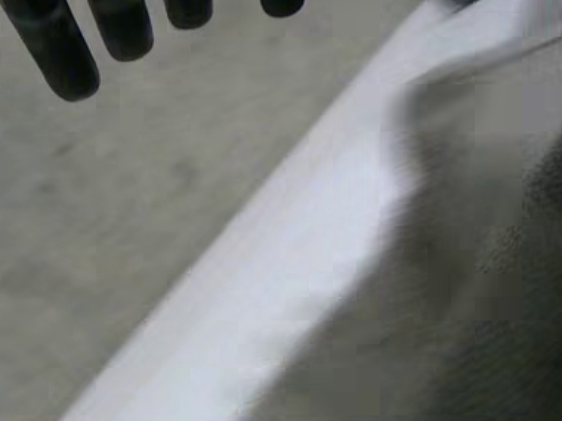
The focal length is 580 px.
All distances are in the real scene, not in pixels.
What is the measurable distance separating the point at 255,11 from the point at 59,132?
10.85 inches

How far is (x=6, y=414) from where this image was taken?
0.486m

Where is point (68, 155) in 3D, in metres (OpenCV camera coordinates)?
(-0.201, -0.052, 0.551)

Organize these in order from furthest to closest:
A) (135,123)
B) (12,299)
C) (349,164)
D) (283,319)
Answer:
(135,123), (12,299), (349,164), (283,319)

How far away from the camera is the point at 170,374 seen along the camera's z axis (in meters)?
0.356

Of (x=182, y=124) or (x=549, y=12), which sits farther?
(x=182, y=124)

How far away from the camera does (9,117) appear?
0.532 m

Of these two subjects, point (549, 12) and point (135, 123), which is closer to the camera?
point (549, 12)

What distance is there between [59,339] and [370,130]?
1.070 feet

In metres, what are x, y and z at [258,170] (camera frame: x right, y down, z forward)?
(-0.025, -0.044, 0.645)

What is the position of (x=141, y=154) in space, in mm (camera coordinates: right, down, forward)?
(-140, -57, 585)

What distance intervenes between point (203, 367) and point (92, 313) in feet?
0.823

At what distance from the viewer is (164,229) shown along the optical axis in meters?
0.581

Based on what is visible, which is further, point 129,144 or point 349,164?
point 129,144

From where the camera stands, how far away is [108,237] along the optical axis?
0.554 metres

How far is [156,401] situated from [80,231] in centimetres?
25.3

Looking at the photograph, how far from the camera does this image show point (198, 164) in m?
0.612

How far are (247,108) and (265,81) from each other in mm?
43

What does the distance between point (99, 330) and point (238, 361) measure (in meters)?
0.289

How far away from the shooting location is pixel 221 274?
18.19 inches

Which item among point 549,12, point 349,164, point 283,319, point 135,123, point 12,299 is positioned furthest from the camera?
point 135,123

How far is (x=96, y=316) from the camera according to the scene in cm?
53.5

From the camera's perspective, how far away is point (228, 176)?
62.6 centimetres
